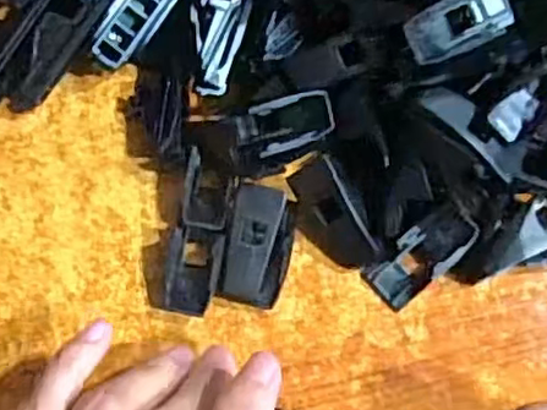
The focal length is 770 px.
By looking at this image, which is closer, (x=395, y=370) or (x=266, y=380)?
(x=266, y=380)

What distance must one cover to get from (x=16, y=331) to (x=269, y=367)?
0.096m

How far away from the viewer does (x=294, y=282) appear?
0.288 m

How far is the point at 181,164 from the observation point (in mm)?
282

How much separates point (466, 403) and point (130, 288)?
123 millimetres

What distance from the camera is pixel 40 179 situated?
0.289m

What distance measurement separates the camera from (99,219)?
0.941 feet

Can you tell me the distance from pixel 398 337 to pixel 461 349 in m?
0.022

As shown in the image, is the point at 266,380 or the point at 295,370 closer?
the point at 266,380

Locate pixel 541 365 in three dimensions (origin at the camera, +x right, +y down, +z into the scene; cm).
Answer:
(9.2, 5.5, 28.9)

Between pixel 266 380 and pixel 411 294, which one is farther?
pixel 411 294

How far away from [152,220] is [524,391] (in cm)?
14.3

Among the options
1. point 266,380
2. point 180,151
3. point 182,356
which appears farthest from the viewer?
point 180,151

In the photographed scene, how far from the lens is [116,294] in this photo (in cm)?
27.7

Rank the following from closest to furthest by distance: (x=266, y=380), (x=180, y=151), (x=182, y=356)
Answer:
(x=266, y=380), (x=182, y=356), (x=180, y=151)

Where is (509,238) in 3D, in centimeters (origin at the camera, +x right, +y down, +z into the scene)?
(8.2, 1.1, 28.6)

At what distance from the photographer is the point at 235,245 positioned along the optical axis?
10.83 inches

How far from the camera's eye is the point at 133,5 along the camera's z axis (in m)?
0.291

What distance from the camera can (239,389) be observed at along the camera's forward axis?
9.02 inches

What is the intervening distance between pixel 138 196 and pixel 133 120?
0.032 metres

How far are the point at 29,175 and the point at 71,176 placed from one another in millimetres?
16

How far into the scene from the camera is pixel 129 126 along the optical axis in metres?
0.300

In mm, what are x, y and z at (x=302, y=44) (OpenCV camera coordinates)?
(10, -59, 279)
